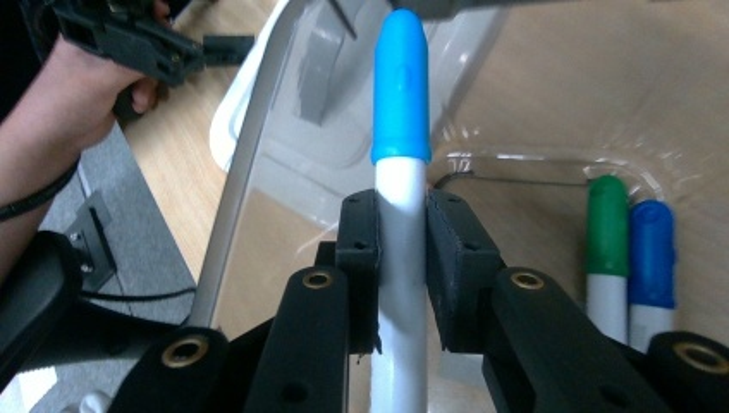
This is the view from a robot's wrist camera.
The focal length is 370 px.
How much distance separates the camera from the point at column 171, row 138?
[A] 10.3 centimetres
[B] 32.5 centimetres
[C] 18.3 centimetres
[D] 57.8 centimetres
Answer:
[B]
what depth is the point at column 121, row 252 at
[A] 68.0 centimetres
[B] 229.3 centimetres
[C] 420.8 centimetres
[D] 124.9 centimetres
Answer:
[D]
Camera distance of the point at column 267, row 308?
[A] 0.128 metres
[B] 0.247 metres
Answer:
[B]
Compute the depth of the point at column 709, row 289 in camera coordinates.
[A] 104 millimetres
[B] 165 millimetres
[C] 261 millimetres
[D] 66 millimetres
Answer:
[B]
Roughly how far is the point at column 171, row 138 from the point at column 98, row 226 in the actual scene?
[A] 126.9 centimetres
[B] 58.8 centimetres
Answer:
[A]
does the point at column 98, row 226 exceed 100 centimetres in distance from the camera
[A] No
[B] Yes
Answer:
[B]
